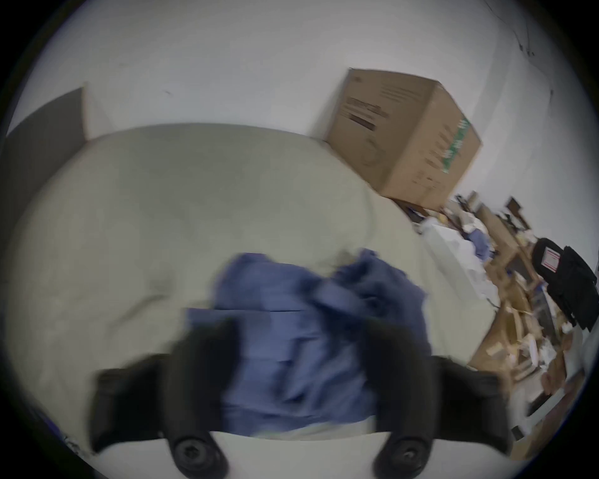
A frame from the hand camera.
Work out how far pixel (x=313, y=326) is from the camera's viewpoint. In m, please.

Around 0.187m.

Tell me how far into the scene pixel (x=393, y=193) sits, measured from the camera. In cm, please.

64.7cm or so.

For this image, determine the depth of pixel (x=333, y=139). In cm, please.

Roughly 93.3cm from the viewpoint.

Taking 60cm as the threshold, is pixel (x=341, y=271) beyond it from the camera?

No.

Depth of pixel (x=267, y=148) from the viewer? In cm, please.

It's about 61.4cm away.

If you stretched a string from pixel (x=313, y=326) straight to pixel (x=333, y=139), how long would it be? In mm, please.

Around 1032mm, point to point.

